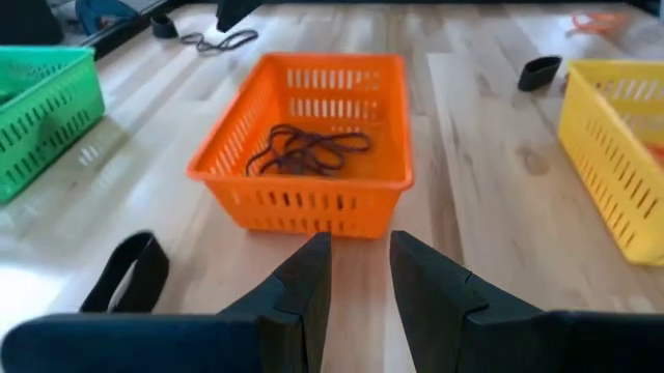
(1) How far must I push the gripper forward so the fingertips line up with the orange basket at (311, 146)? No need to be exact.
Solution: 16 centimeters
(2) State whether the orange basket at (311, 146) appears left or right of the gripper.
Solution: left
